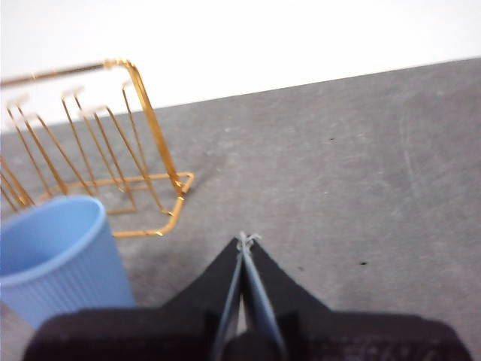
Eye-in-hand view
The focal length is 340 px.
<question>How far away is the blue cup seen at 61,259 from the hand's fingertips?</question>
<answer>Around 13.1 centimetres, I'd say.</answer>
